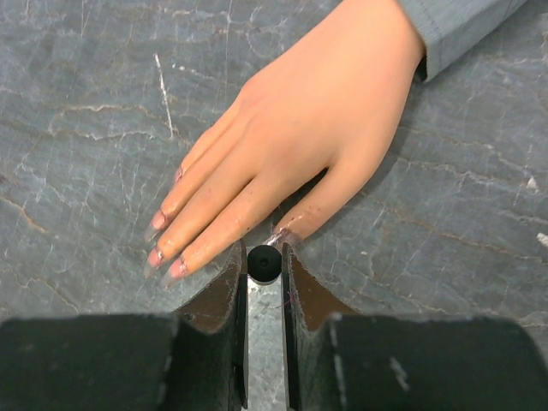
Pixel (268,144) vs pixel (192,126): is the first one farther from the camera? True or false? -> false
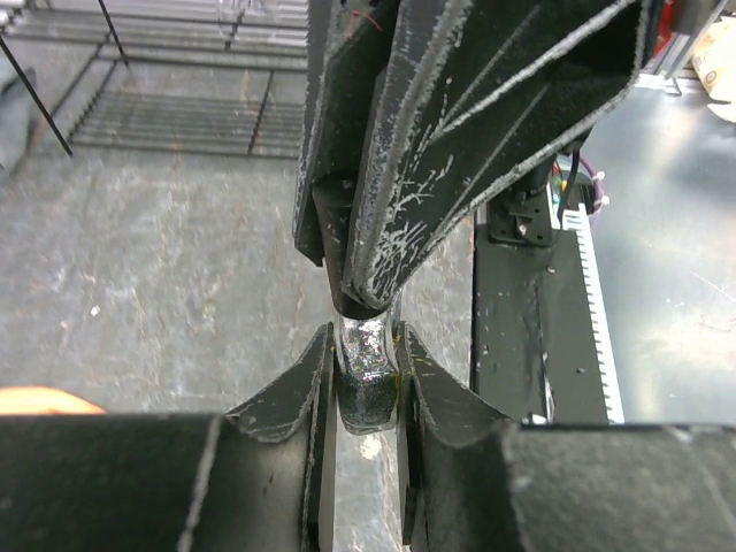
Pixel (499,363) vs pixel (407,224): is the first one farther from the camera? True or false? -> true
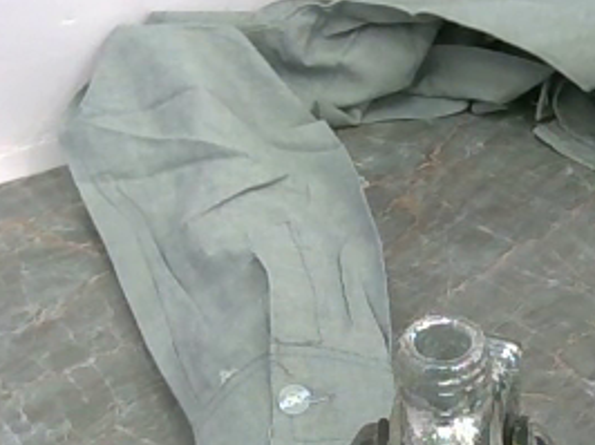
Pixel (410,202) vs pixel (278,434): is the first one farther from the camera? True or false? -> true
